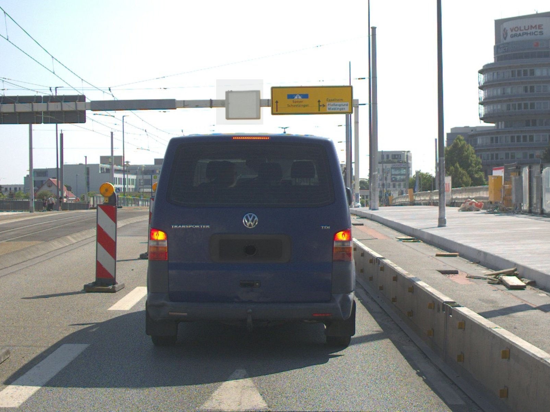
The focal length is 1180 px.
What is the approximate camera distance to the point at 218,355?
1046 centimetres

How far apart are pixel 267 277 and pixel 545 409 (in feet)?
12.0

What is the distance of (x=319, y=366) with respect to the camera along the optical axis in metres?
9.85

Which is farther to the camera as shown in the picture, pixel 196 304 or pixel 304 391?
pixel 196 304

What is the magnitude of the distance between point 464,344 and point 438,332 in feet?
4.97

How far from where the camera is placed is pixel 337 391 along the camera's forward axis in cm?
864

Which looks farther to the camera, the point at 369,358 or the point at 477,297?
the point at 477,297

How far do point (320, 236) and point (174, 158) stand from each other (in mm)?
1428

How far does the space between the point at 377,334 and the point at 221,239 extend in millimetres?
2605

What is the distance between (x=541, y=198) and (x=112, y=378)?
36139 millimetres

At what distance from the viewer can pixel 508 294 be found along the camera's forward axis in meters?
16.6

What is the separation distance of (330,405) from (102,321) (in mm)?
5260

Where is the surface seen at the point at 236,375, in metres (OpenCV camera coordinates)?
(-0.30, 1.34, 9.31)

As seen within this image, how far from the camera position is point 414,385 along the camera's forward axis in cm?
899

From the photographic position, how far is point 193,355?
34.4ft

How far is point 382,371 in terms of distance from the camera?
380 inches

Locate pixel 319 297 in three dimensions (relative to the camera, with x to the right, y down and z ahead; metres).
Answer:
(0.38, 0.76, 9.95)

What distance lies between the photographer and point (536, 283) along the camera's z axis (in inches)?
729

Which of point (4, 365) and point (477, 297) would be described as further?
point (477, 297)

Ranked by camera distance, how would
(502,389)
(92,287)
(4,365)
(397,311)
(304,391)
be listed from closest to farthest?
(502,389) → (304,391) → (4,365) → (397,311) → (92,287)

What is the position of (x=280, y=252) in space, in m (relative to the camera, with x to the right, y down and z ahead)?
(0.05, 0.40, 10.10)

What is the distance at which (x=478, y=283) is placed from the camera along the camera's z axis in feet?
63.3

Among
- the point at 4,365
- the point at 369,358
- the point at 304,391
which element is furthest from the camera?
the point at 369,358
